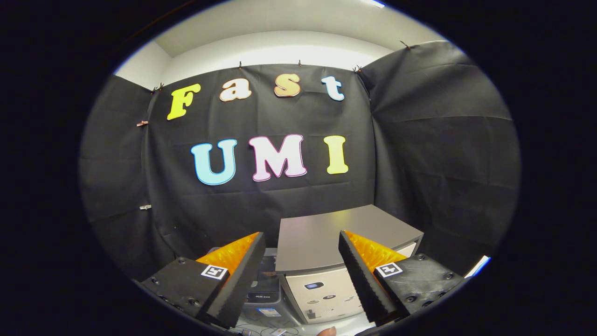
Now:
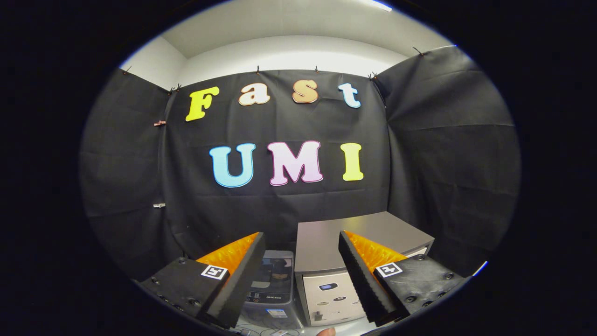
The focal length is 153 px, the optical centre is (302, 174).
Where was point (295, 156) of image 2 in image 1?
[278, 150]
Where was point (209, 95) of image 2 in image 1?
[190, 92]
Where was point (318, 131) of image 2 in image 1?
[300, 124]
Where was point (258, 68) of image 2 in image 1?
[240, 63]
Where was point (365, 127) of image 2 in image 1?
[349, 120]
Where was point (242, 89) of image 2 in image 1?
[224, 85]
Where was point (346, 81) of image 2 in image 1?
[330, 74]
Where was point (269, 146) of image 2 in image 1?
[251, 141]
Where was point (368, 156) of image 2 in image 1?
[352, 148]
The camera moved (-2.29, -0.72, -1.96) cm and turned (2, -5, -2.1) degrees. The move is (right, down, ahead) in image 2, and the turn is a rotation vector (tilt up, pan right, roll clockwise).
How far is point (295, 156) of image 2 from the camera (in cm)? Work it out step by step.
Same point in image 1: (278, 150)
Lens distortion: small
Without the rotation = (278, 150) rotated by (-2, 5, 2.1) degrees = (292, 155)
Disparity in x = 292 - 295 = -3 px, too small to triangulate
Estimated depth ≈ 98.5 cm
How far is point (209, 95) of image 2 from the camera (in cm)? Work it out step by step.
Same point in image 1: (190, 92)
Lens distortion: too large to triangulate
Estimated depth ≈ 88.2 cm
